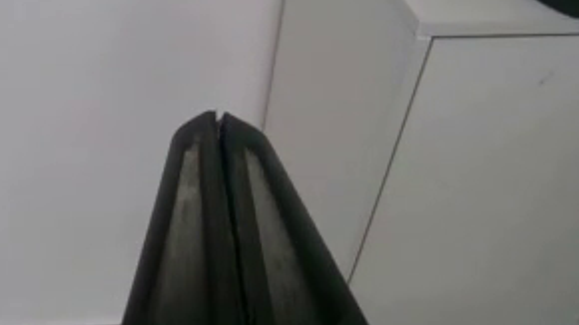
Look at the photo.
How far does the camera sit from the cabinet at column 488, row 196?
A. 176.2 centimeters
B. 56.5 centimeters
C. 32.0 centimeters
D. 99.8 centimeters
=> B
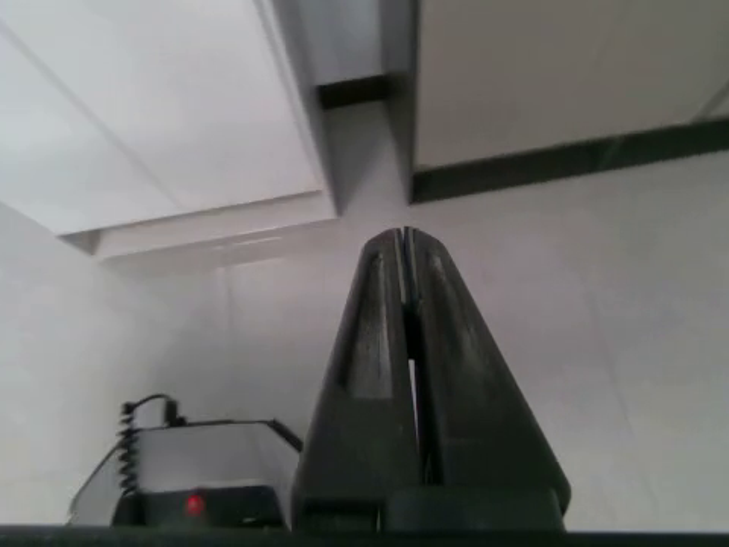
How far does the camera sit from the floor at column 644, row 335?
A. 74.3 centimeters
B. 109.2 centimeters
C. 50.6 centimeters
=> B
